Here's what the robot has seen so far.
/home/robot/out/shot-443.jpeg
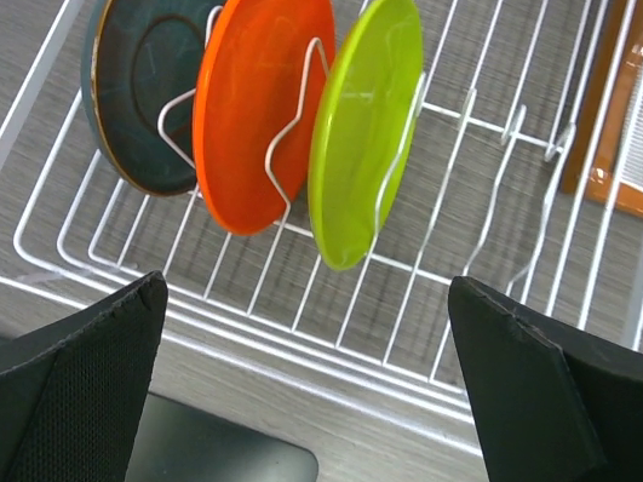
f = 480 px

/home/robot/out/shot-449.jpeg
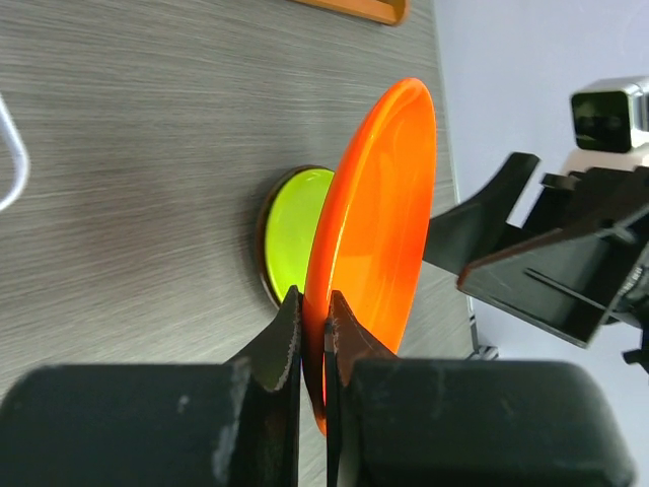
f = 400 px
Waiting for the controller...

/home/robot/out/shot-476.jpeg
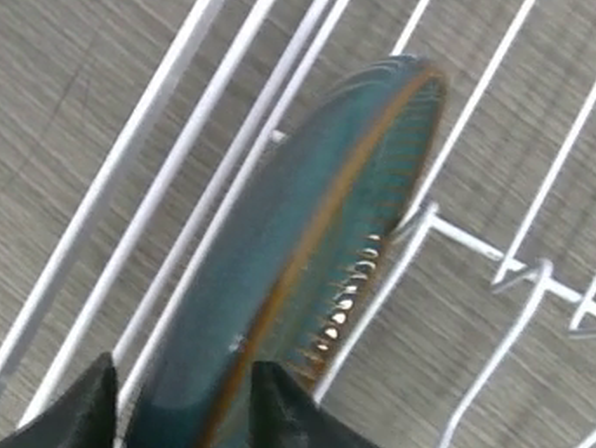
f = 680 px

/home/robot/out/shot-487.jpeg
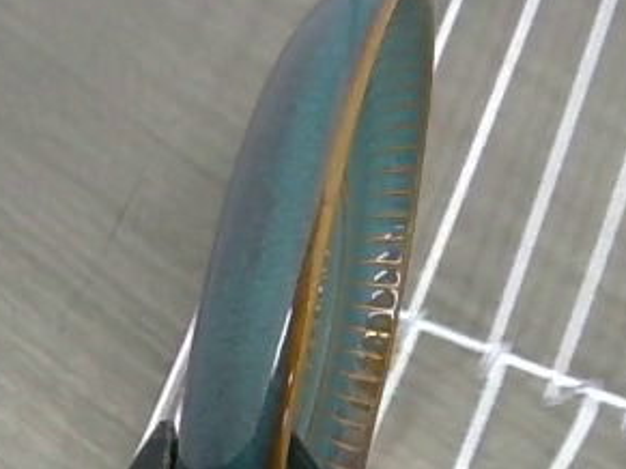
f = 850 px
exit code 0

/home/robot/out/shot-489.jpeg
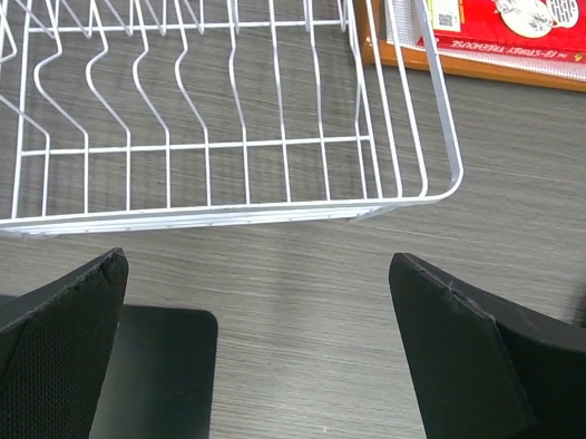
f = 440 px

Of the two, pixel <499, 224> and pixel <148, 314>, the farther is pixel <499, 224>.
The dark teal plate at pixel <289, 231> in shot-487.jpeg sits 10.0 cm from the camera.
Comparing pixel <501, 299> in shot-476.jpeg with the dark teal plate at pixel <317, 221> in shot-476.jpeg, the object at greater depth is pixel <501, 299> in shot-476.jpeg.
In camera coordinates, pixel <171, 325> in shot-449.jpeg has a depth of 29.1 cm.
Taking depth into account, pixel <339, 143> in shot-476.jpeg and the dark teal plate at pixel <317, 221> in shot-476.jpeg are 1.4 cm apart.
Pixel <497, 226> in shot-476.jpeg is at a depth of 24.4 cm.
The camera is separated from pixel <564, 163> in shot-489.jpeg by 39.6 cm.
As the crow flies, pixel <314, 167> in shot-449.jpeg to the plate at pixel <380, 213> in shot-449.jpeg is 18.5 cm.
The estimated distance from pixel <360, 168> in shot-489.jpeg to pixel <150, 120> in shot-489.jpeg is 17.9 cm.
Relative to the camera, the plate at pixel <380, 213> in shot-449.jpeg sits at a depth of 21.2 cm.
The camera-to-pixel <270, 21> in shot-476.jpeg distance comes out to 24.6 cm.
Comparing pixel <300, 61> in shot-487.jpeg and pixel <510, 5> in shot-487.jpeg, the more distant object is pixel <510, 5> in shot-487.jpeg.
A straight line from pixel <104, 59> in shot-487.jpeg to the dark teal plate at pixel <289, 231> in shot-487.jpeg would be 29.1 cm long.
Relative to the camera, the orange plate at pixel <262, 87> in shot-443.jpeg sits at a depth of 24.5 cm.
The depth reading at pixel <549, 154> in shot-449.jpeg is 64.8 cm.
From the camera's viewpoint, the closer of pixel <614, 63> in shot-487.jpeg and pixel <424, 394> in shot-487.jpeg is pixel <424, 394> in shot-487.jpeg.
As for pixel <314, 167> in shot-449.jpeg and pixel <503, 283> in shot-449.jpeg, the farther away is pixel <314, 167> in shot-449.jpeg.
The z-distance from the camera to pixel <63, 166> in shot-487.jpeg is 35.1 cm.
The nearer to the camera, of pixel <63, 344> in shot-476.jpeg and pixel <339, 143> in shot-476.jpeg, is pixel <339, 143> in shot-476.jpeg.
